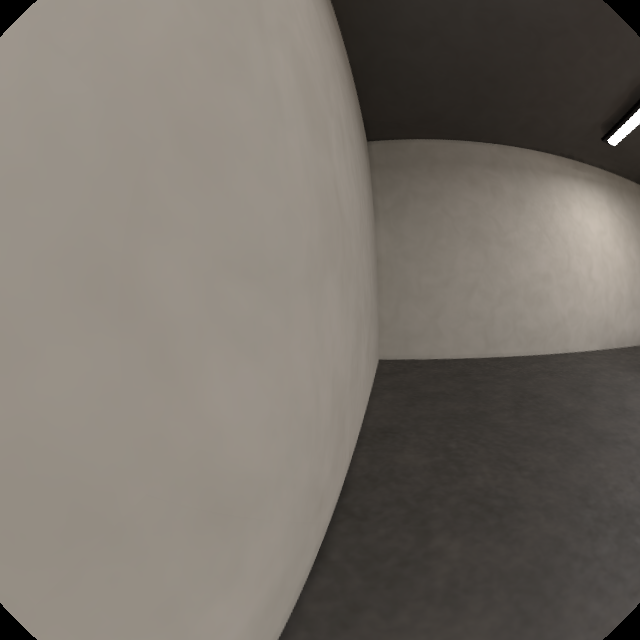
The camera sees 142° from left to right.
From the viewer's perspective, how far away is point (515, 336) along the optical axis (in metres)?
3.406

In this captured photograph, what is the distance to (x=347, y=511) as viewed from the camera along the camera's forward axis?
727 millimetres

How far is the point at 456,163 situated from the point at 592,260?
3.330m

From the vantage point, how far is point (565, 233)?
3.026 metres

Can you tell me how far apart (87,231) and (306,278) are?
0.412 meters

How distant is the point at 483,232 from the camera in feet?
11.561

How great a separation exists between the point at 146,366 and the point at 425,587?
0.776 m

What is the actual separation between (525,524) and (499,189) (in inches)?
192.54

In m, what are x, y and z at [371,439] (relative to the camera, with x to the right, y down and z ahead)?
(0.287, 0.665, 1.309)

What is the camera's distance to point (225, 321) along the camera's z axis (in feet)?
0.798

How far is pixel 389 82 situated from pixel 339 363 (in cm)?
396.4

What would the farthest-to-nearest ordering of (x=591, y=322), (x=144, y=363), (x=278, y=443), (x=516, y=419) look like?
1. (x=591, y=322)
2. (x=516, y=419)
3. (x=278, y=443)
4. (x=144, y=363)

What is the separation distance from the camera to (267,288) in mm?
334

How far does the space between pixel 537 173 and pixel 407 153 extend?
2.698m

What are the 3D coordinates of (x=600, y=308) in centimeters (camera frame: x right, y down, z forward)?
(539.4, -22.1, 281.4)

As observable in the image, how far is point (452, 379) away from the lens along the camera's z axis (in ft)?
8.089

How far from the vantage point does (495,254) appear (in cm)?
348.0

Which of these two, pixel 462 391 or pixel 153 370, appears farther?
pixel 462 391

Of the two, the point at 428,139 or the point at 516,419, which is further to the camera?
the point at 428,139

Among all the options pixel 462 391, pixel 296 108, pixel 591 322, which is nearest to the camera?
pixel 296 108

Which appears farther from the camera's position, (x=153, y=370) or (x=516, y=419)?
(x=516, y=419)

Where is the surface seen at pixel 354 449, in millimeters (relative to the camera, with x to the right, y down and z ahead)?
(178, 668, 1205)

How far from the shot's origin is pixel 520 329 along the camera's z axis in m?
3.378
